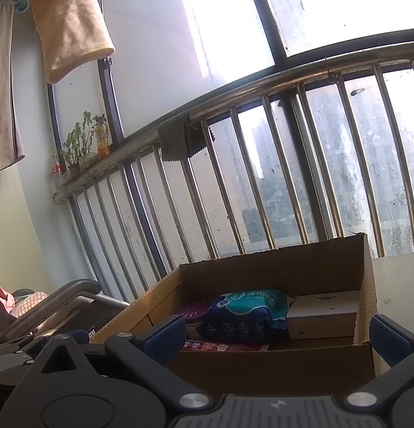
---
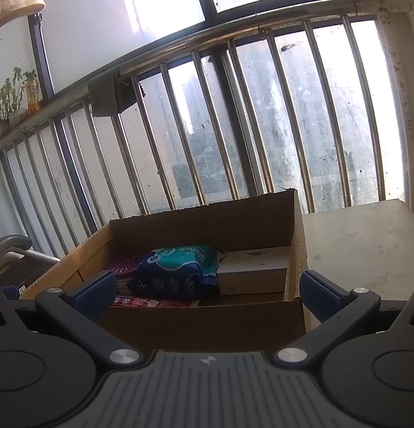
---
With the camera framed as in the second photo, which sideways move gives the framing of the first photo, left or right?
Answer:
left
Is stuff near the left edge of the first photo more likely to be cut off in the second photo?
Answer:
yes
